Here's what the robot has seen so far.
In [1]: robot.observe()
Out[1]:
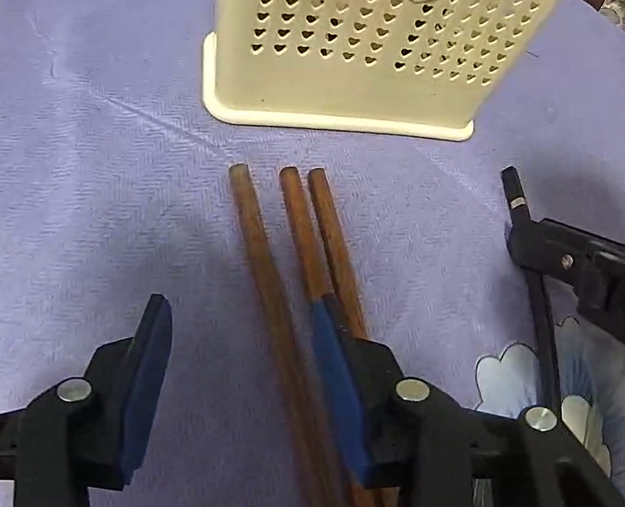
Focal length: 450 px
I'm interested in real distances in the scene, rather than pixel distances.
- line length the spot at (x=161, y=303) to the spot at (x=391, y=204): 4.0 inches.
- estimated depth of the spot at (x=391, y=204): 6.9 inches.
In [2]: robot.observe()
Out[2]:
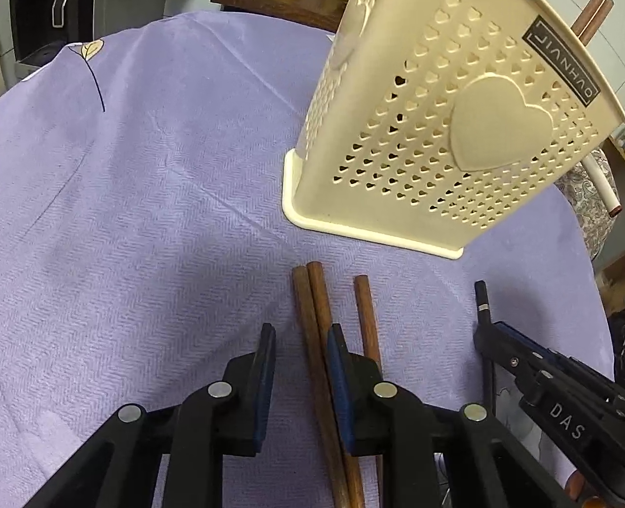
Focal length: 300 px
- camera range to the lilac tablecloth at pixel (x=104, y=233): 4.7 inches.
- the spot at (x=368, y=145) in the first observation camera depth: 7.4 inches.
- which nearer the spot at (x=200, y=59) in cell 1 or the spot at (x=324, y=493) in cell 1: The spot at (x=324, y=493) in cell 1.
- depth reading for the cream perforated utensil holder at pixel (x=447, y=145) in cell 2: 4.4 inches.
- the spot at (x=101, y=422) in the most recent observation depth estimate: 3.3 inches.
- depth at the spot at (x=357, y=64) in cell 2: 3.4 inches.
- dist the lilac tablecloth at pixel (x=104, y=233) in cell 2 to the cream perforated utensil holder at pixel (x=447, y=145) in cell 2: 6.3 inches.
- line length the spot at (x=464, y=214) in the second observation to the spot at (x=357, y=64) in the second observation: 4.2 inches.
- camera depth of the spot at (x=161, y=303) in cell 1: 4.3 inches.
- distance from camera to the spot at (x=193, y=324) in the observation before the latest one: 5.3 inches.
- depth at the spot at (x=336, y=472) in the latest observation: 4.1 inches.
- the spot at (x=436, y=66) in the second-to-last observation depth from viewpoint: 6.4 inches.
